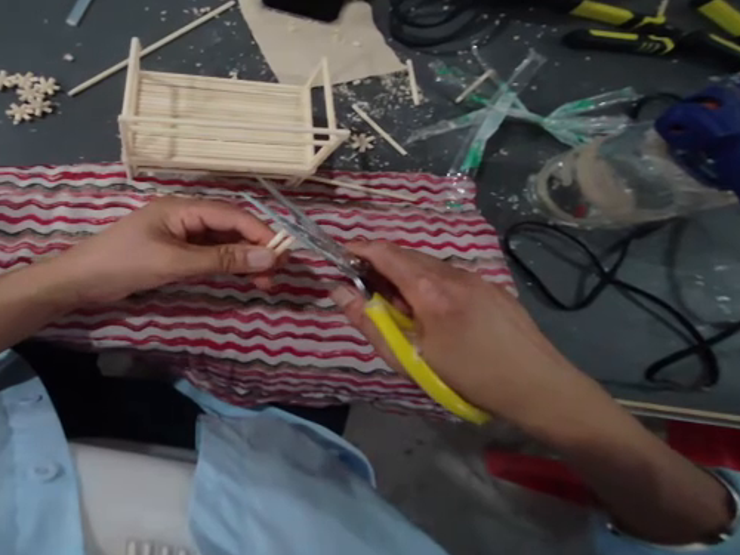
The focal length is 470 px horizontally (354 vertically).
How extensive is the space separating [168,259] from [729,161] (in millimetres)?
328

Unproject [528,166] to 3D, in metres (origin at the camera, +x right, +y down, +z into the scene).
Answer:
(0.126, -0.129, 0.453)

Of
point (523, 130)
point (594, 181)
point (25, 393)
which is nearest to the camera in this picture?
point (25, 393)

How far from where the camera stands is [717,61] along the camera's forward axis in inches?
23.36

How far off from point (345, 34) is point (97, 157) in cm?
26.7

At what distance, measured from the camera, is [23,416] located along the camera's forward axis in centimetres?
22.4

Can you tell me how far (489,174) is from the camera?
43.7 centimetres

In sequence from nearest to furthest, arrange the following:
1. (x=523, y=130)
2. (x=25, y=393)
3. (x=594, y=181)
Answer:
(x=25, y=393) → (x=594, y=181) → (x=523, y=130)

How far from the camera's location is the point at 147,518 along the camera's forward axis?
19.7cm

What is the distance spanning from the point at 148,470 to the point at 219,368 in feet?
0.34

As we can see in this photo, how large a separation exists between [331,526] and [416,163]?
0.32m

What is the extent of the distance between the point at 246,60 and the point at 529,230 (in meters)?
0.30

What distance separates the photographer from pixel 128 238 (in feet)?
0.75

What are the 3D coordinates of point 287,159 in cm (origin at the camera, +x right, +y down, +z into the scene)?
(-5.5, -10.6, 31.1)

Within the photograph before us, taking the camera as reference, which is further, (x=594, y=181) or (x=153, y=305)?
(x=594, y=181)

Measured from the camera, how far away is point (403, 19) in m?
0.42

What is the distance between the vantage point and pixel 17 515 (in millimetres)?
166

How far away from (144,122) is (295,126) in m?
0.11

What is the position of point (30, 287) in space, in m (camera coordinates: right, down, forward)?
(-0.183, 0.011, 0.218)

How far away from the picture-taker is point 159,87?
0.28 metres

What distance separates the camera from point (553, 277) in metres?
0.44

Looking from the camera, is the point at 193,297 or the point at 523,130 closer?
the point at 193,297
